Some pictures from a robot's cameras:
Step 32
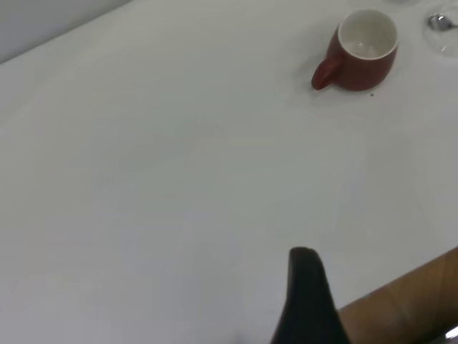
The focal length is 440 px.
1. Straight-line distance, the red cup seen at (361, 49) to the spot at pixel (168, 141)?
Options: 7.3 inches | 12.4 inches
12.4 inches
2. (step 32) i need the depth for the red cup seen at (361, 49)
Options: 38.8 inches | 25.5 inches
25.5 inches
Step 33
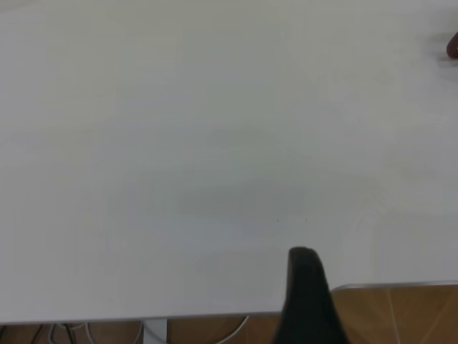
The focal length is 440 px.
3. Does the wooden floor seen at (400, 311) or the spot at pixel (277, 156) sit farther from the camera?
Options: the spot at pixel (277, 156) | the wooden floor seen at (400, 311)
the wooden floor seen at (400, 311)
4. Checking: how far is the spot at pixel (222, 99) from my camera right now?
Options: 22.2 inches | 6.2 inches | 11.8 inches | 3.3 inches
22.2 inches
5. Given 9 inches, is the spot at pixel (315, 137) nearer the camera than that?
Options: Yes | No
No
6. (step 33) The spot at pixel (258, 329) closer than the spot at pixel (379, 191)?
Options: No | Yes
No
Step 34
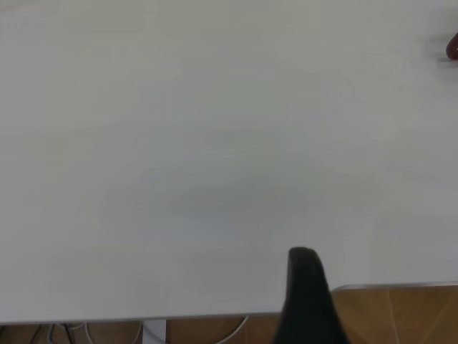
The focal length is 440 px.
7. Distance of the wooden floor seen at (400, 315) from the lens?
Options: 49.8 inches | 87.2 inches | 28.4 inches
49.8 inches
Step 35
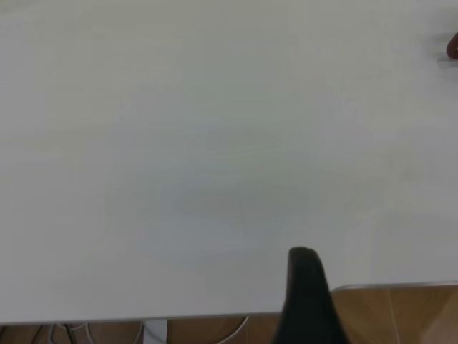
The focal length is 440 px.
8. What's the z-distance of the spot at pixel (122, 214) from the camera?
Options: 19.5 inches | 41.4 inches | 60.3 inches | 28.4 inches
19.5 inches
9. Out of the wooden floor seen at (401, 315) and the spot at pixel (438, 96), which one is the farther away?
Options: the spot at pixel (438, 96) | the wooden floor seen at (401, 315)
the wooden floor seen at (401, 315)
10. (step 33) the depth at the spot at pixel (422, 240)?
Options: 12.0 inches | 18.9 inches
18.9 inches
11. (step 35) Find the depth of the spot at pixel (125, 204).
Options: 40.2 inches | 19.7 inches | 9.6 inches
19.7 inches
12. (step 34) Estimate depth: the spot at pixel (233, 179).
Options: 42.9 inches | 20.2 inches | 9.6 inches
20.2 inches
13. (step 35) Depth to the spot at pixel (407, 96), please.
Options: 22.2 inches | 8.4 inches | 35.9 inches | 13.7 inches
22.2 inches
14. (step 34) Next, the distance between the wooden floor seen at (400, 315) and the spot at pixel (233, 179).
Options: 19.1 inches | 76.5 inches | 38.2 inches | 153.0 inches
38.2 inches
